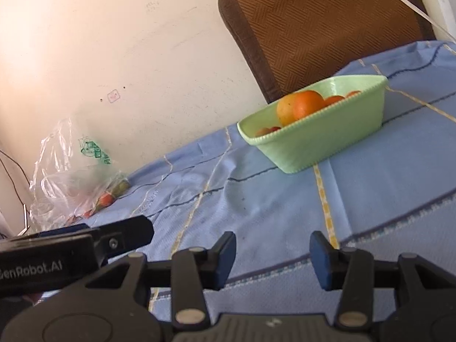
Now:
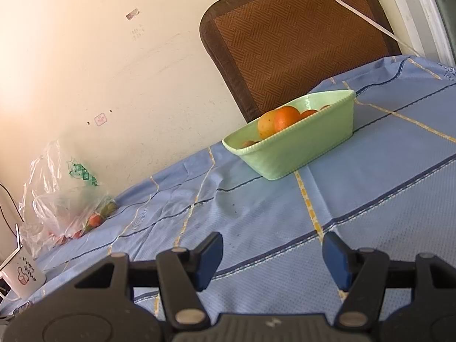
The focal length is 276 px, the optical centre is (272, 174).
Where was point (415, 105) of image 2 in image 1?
[452, 97]
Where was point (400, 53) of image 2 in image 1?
[434, 37]
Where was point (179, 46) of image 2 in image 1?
[196, 20]
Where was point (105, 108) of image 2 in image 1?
[118, 85]
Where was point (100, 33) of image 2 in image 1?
[113, 7]
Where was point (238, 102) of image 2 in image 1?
[258, 81]
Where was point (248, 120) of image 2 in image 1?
[269, 101]
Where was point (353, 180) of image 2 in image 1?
[379, 185]
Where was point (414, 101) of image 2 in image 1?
[451, 93]
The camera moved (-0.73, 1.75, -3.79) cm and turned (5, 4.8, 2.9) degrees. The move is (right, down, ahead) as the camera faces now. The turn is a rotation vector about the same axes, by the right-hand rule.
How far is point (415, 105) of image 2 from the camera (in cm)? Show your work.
In image 1: (452, 97)
Lens distortion: too large to triangulate
Estimated depth ≈ 34.2 cm
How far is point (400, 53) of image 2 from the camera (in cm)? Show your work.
In image 1: (434, 37)
Lens distortion: too large to triangulate
Estimated depth ≈ 54.6 cm
